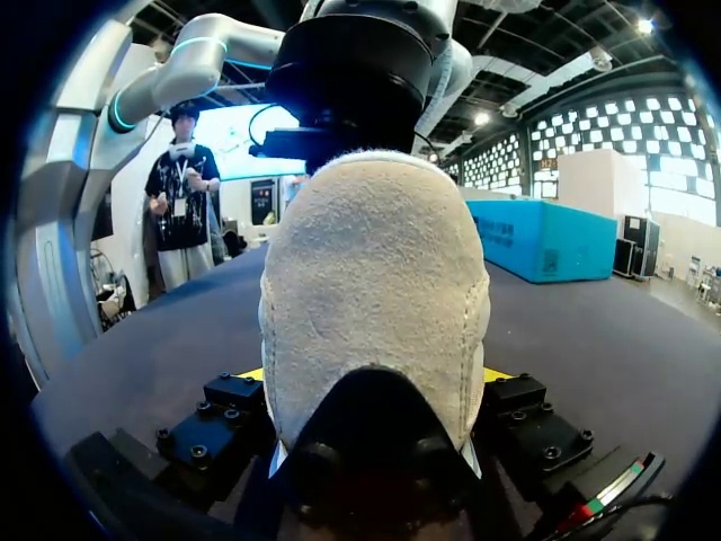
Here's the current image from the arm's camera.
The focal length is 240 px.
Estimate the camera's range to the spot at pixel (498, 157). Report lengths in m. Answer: Around 5.82 meters.
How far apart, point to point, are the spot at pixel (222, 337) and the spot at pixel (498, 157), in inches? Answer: It's about 305 inches.
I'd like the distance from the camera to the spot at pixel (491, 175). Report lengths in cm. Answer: Close to 616 centimeters.
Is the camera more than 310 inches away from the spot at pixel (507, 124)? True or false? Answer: false
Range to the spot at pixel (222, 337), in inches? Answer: About 8 inches.
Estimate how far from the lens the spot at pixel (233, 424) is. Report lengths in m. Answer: Roughly 0.05 meters from the viewpoint.
